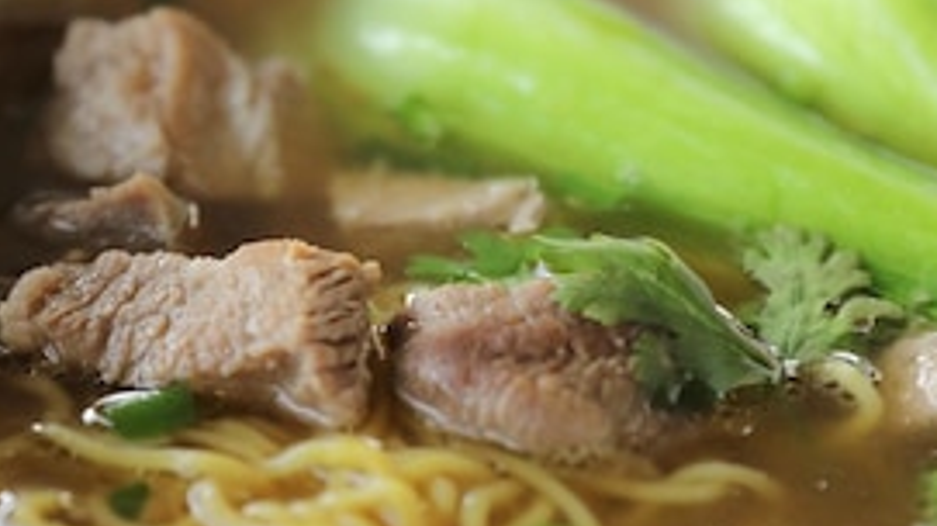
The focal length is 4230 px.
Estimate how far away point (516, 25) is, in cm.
48.2
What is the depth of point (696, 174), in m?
0.464
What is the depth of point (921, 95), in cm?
47.8
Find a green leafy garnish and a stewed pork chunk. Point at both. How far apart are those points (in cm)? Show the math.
Green leafy garnish: at (631, 299), depth ≈ 41.9 cm
Stewed pork chunk: at (209, 323), depth ≈ 42.2 cm
Offset in the image plane ≈ 4.2 cm
Depth offset = 42.2 - 41.9 = 0.3 cm
Straight-line distance = sqrt(offset in the image plane^2 + depth offset^2) = sqrt(4.2^2 + 0.3^2) = 4.2 cm
